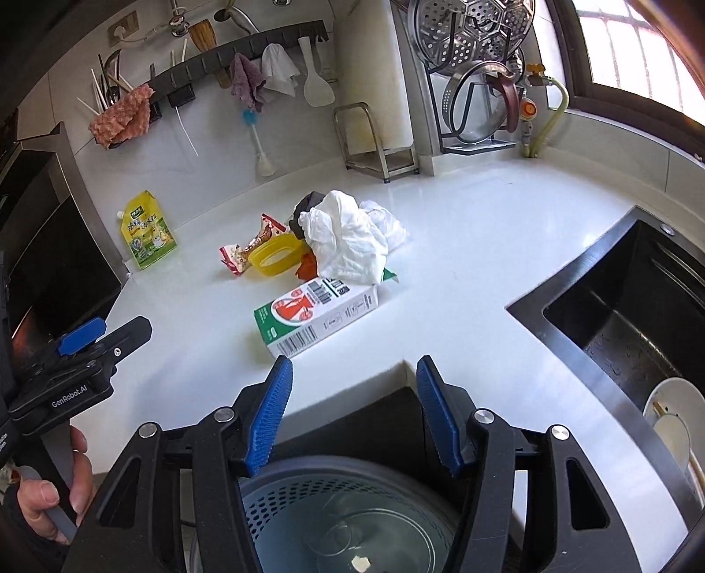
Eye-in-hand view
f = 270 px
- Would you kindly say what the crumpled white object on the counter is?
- It looks like a crumpled white plastic bag or piece of tissue.
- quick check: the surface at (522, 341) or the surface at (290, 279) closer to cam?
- the surface at (522, 341)
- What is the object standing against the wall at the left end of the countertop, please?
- A yellow and green pouch
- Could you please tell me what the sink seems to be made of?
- The sink seems to be made of dark metal.
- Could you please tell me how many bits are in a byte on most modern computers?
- Eight bits
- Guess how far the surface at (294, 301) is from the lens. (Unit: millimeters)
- about 229 mm
